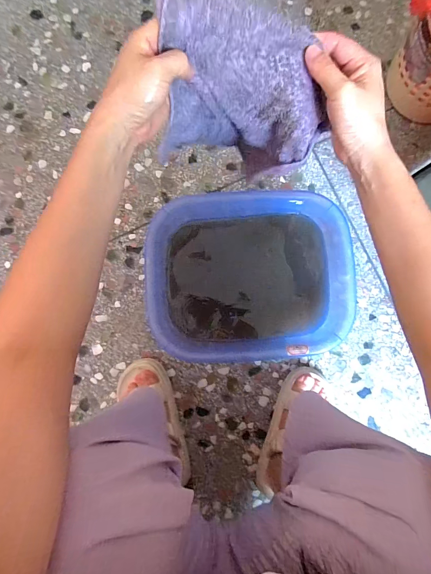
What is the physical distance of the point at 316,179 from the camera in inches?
26.20

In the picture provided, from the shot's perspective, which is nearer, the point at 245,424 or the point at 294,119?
the point at 294,119

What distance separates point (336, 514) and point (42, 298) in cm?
29.6

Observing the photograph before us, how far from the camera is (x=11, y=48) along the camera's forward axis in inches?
27.23

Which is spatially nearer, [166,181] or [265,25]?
[265,25]

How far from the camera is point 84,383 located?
651 millimetres

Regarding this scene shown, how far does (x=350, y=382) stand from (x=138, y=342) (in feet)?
1.460

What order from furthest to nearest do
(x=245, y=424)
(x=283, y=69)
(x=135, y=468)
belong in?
(x=245, y=424), (x=283, y=69), (x=135, y=468)

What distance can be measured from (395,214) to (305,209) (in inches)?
11.44

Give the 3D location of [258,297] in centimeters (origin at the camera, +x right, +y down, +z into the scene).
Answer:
(8.9, 2.1, 64.4)

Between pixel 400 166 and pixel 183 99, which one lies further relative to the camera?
pixel 183 99

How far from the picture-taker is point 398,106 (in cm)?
64.5

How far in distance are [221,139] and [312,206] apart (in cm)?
20.3

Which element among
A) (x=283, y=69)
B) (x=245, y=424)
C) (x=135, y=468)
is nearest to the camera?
(x=135, y=468)

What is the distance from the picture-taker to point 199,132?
453mm

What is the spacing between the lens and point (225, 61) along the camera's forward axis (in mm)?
307

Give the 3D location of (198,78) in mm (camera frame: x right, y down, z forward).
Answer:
(-18, -214, 319)

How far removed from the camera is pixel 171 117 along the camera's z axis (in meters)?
0.351

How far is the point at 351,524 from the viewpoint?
0.243 m

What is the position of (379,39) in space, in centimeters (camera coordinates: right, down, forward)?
(35.3, -53.3, 65.4)

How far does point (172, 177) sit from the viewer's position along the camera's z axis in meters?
0.669

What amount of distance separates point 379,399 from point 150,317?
498mm

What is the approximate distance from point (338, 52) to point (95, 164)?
0.258 m
